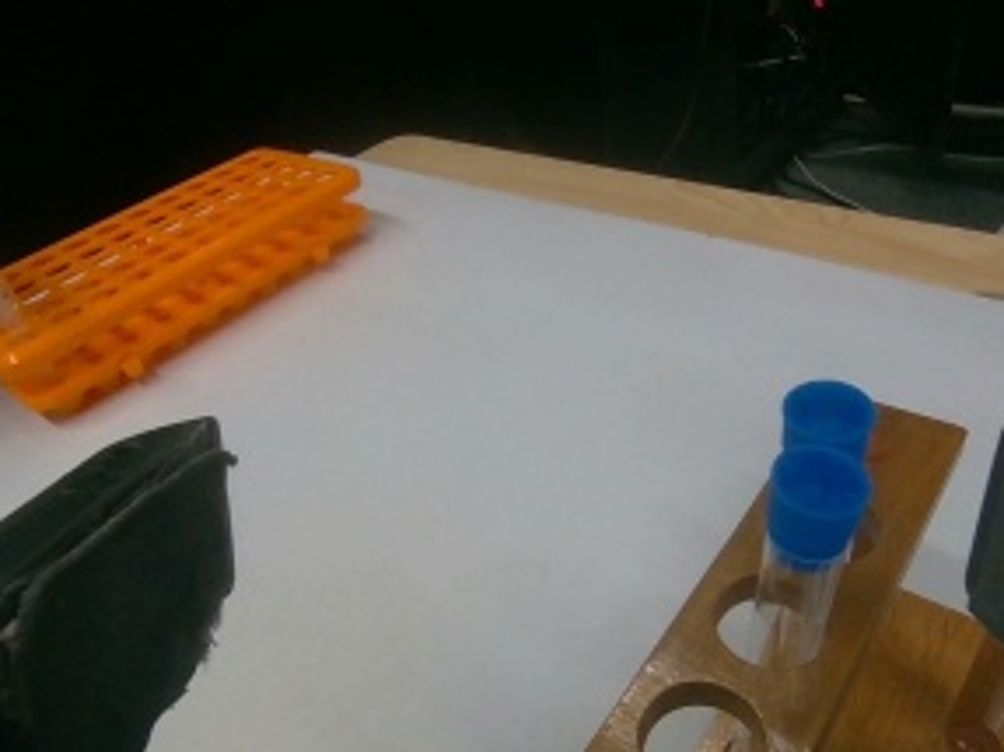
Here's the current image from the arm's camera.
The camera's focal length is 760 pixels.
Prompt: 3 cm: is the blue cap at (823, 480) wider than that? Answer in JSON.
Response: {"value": false}

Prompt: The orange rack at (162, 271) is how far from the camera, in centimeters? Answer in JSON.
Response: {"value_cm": 42}

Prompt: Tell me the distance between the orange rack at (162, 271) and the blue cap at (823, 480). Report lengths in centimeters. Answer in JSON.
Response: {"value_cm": 40}

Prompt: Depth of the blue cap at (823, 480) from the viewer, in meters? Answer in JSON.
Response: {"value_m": 0.13}

